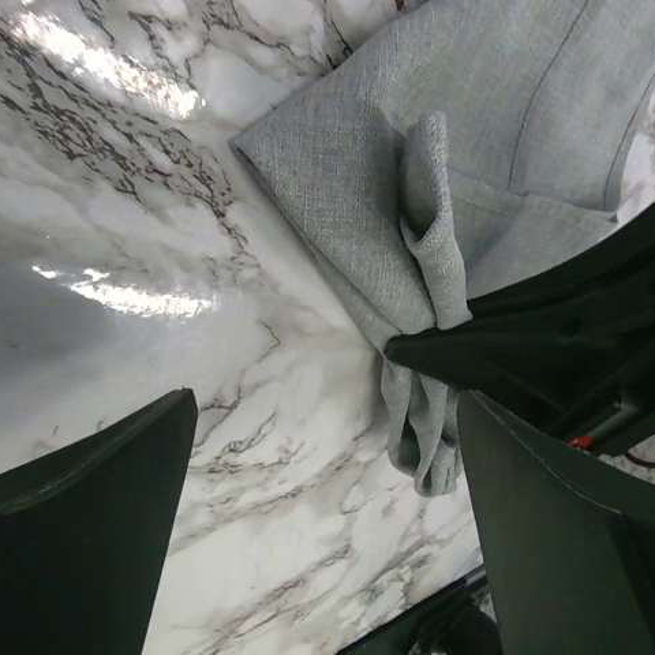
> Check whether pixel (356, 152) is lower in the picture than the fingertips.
no
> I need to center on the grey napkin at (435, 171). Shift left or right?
right
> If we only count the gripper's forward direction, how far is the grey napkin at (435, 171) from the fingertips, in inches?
2.5
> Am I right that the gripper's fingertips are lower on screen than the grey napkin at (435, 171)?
yes
